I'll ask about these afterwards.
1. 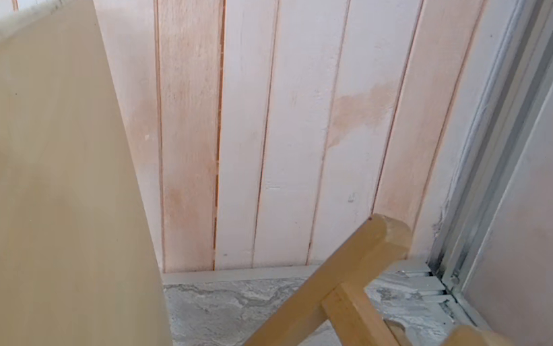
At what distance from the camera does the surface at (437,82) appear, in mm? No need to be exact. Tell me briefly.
About 560 mm.
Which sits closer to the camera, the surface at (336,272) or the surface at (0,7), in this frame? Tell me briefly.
The surface at (336,272), it seems.
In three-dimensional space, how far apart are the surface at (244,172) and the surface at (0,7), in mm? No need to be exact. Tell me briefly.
Estimated: 310 mm.
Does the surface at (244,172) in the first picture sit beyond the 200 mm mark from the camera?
Yes
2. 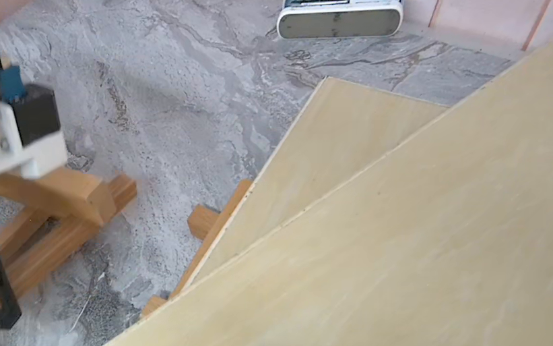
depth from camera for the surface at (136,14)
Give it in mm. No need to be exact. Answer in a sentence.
That's 565 mm.
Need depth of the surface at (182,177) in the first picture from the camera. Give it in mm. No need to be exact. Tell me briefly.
About 526 mm from the camera.
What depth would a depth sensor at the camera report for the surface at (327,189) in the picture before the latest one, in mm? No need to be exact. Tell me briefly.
Approximately 582 mm.
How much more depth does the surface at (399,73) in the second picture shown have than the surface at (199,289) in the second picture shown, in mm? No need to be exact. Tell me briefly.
By about 228 mm.
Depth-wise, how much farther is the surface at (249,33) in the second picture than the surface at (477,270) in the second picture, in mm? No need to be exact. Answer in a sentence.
The surface at (249,33) in the second picture is farther by 247 mm.
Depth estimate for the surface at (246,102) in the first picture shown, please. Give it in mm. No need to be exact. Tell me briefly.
Around 510 mm.
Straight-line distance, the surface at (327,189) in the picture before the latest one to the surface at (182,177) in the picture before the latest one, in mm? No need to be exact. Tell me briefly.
About 169 mm apart.
